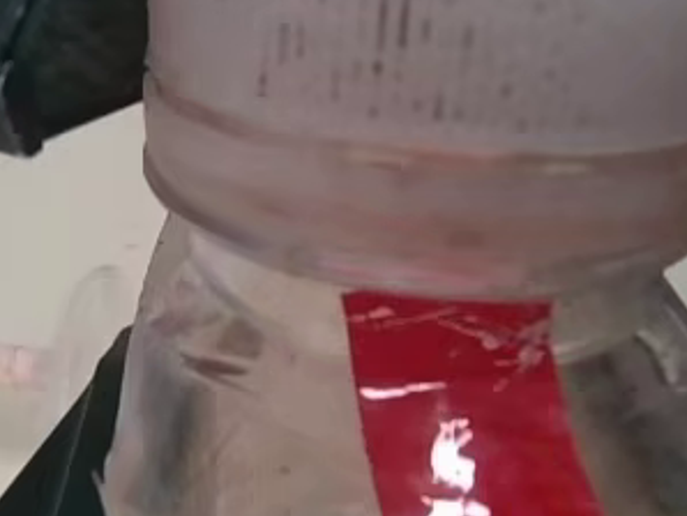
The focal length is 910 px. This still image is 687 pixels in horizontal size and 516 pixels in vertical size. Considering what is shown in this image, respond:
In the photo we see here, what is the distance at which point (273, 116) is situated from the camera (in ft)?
0.173

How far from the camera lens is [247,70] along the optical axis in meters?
0.054

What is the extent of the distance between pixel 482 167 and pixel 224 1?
0.059 feet

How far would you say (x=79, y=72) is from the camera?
0.062 metres

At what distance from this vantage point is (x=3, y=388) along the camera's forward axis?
319mm

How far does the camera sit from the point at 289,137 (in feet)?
0.173

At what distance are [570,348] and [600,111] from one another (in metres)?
0.017

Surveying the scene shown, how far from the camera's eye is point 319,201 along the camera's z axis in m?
0.056

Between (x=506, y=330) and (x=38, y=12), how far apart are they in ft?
0.120

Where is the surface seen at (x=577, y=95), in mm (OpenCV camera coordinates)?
(13, -9, 52)

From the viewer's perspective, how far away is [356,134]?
0.170ft

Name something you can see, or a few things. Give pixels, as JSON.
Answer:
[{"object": "bottle", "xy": [453, 452]}]

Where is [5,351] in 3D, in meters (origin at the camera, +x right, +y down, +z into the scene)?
(-0.112, 0.031, 0.298)

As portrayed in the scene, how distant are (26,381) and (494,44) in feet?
0.919

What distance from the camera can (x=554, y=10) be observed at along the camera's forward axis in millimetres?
51
